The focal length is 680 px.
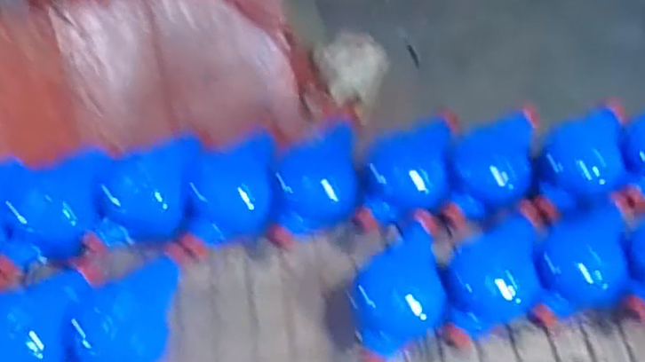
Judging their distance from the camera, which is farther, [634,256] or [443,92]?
[443,92]

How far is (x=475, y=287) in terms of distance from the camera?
0.61 meters

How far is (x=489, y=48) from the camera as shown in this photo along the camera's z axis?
1141 millimetres

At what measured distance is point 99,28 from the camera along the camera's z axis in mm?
771

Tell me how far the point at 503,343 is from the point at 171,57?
0.49m

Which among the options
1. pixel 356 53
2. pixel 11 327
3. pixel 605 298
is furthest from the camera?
pixel 356 53

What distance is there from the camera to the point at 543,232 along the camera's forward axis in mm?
648

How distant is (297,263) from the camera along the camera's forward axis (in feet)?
2.24

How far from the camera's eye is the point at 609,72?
1071mm

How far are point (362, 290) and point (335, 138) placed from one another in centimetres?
16.1

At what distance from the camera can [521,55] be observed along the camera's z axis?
1.13m

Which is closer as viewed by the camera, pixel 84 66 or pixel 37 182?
pixel 37 182

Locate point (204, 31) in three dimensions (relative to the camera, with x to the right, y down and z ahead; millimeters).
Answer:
(-141, -179, 814)

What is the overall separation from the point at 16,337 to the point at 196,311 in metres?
0.16

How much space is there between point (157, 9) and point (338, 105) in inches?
13.79

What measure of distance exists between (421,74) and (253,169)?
0.57 meters

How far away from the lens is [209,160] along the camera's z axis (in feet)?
2.21

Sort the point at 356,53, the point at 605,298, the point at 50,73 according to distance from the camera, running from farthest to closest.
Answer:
the point at 356,53 → the point at 50,73 → the point at 605,298

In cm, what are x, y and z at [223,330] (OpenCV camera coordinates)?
(-9.5, 14.4, 65.5)

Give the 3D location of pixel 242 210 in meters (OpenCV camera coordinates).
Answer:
(-0.077, 0.029, 0.656)

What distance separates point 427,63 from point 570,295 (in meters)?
0.61

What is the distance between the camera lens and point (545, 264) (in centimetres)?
63.1

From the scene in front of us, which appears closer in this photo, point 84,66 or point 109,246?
point 109,246
